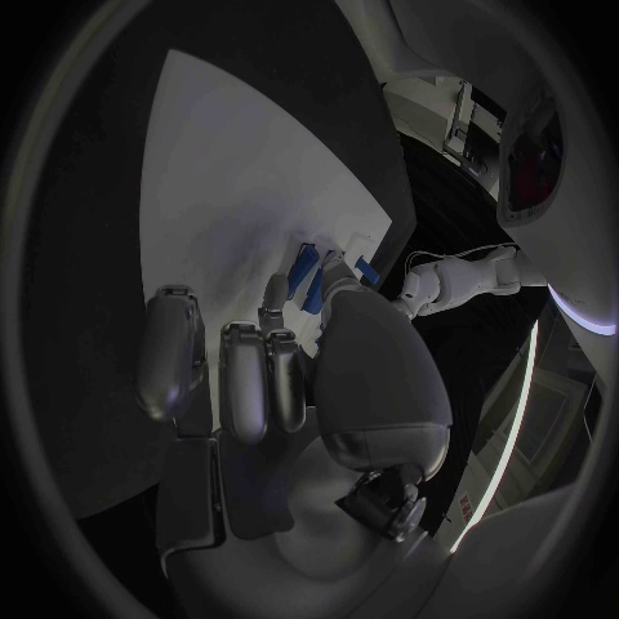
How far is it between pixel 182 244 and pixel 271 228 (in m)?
0.066

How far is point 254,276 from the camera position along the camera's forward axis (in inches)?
5.60

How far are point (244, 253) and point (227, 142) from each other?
0.063 m

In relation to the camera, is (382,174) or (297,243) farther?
(382,174)

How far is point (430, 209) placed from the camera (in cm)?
101.7

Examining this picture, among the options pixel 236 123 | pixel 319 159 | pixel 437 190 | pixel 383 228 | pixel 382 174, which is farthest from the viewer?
pixel 437 190

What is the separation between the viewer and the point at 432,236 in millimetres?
1056

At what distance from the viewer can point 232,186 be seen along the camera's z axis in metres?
0.087

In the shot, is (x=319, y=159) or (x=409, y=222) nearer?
(x=319, y=159)

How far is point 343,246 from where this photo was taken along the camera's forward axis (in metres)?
0.230

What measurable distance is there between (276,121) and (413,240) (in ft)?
4.510

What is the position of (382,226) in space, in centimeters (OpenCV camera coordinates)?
(14.9, -12.8, 30.3)

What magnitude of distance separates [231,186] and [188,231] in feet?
0.105

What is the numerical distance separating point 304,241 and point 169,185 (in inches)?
4.84

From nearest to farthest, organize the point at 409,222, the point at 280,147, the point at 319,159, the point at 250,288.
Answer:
the point at 280,147 → the point at 319,159 → the point at 250,288 → the point at 409,222

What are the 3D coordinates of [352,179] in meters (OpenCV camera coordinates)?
(0.051, -0.111, 0.164)

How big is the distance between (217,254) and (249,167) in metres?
0.049

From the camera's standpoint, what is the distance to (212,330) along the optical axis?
0.136 metres

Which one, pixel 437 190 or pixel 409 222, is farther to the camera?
pixel 437 190

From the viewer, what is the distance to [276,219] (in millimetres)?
126

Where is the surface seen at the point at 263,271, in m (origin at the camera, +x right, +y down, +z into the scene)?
(-0.036, -0.026, 0.147)

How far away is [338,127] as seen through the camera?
0.112m

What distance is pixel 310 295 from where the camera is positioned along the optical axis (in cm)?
19.3
